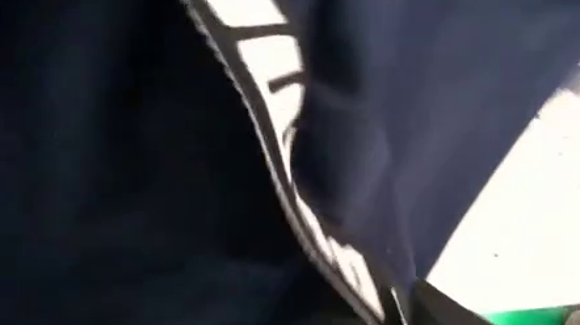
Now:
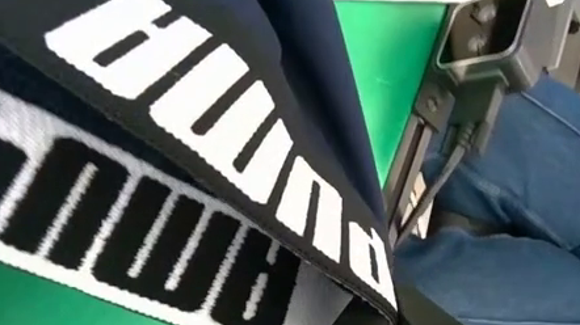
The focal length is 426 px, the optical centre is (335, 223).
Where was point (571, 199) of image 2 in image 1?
out of view
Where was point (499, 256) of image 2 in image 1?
out of view
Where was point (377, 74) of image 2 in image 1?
out of view
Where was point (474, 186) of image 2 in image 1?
out of view
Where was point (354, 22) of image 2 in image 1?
out of view
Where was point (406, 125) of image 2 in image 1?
out of view
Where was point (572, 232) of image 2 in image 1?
out of view
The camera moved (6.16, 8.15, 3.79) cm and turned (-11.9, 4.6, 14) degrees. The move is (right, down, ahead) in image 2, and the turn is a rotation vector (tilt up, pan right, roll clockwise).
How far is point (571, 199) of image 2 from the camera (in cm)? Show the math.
In image 1: out of view, so can't triangulate
Estimated depth ~ 52.2 cm
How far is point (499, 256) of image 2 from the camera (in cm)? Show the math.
In image 1: out of view, so can't triangulate
Estimated depth ~ 47.2 cm
